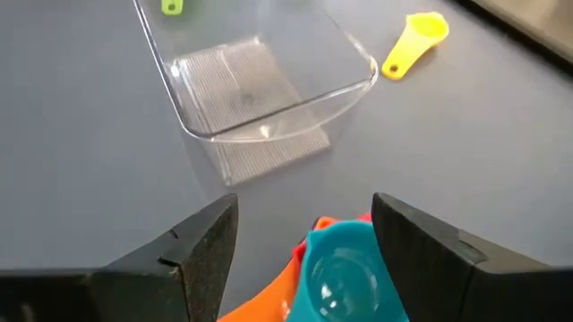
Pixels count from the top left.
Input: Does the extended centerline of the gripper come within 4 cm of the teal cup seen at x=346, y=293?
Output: no
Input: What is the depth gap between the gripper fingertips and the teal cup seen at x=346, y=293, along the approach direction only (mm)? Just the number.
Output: 50
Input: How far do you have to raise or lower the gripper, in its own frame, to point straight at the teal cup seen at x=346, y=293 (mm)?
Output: 90 down
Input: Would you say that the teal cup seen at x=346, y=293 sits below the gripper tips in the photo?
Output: yes
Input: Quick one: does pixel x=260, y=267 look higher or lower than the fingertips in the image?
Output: lower
